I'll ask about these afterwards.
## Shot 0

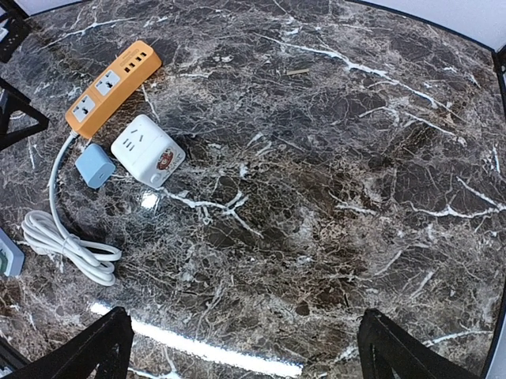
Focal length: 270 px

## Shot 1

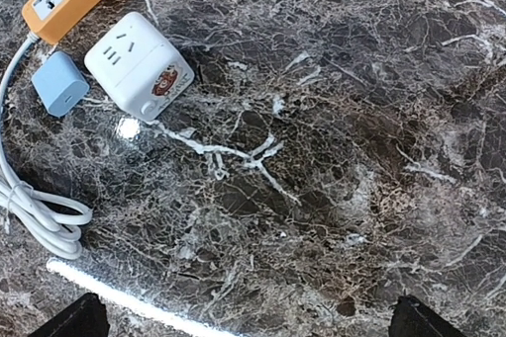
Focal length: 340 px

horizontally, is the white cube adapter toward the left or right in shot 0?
Left.

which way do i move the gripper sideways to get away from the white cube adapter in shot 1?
Right.

